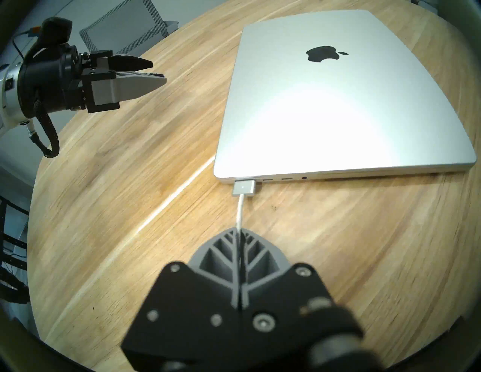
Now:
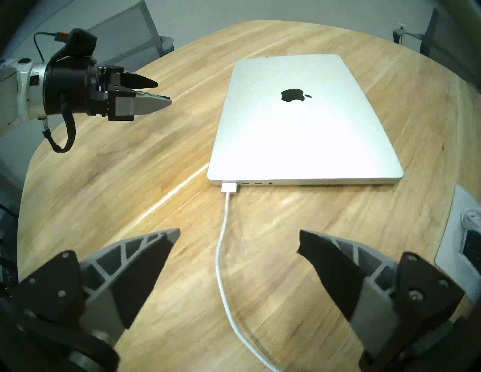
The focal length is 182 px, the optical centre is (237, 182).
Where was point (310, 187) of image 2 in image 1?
[363, 180]
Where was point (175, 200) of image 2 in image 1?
[177, 206]
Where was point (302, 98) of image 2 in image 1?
[336, 56]
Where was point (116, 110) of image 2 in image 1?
[95, 98]
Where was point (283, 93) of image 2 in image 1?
[309, 52]
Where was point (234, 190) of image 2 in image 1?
[251, 191]
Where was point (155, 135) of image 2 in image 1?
[154, 124]
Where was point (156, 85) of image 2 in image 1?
[150, 64]
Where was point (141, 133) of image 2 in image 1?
[140, 123]
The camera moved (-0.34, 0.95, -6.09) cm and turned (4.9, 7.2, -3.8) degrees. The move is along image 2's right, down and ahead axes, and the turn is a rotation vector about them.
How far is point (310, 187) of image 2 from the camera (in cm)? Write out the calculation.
Match in image 1: (363, 180)
Lens distortion: too large to triangulate
Depth by eye ≈ 20.0 cm
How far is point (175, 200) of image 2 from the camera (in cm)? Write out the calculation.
Match in image 1: (177, 206)
Lens distortion: small
Corrected for the turn = (177, 206) rotated by (-4.9, -7.2, 3.8) degrees = (147, 219)
Shift in x = 147 − 175 = -28 px
Pixels from centre = 147 − 237 = -90 px
Depth = (focal length × move right − pixels from centre × move ahead) ÷ shift = (182 × (-0.34) − (-90) × (-6.09)) ÷ (-28) = (-61.88 − 548.1) ÷ (-28) = -609.98 ÷ (-28) = 21.8 cm
